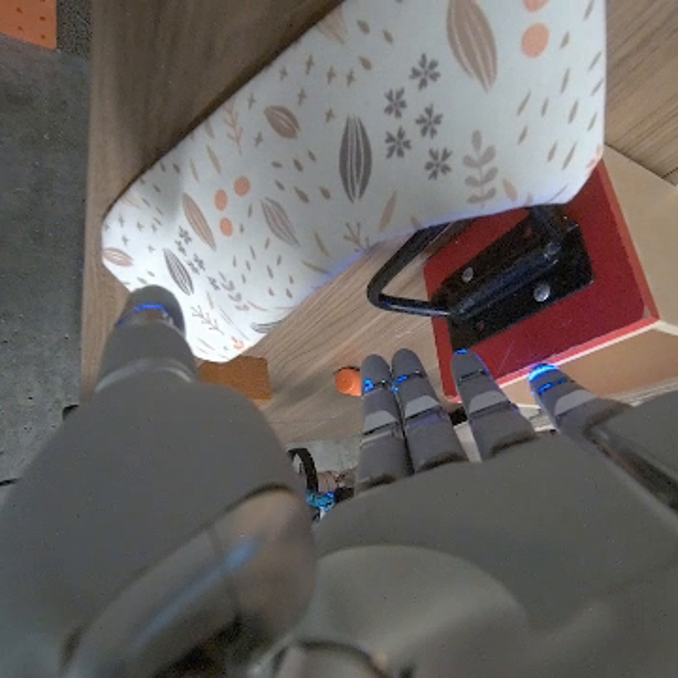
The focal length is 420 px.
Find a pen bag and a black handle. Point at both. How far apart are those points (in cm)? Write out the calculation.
Pen bag: pixel (373, 153), depth ≈ 11.6 cm
Black handle: pixel (505, 283), depth ≈ 20.9 cm
Gap in the image plane ≈ 7.6 cm
Depth gap = 20.9 - 11.6 = 9.3 cm
Distance = √(gap in the image plane² + depth gap²) = √(7.6² + 9.3²) = 12.0 cm
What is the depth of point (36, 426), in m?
0.724
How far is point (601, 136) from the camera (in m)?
0.120
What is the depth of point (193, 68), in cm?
13.0
